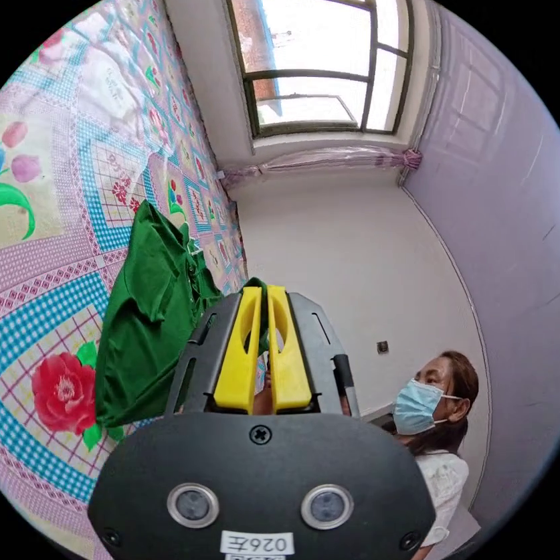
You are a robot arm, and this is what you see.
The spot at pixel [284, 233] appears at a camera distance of 6 ft.
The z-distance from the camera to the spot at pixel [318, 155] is 5 ft.
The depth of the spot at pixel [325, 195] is 6 ft.
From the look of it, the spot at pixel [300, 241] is 6 ft from the camera.
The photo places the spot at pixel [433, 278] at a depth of 5 ft.
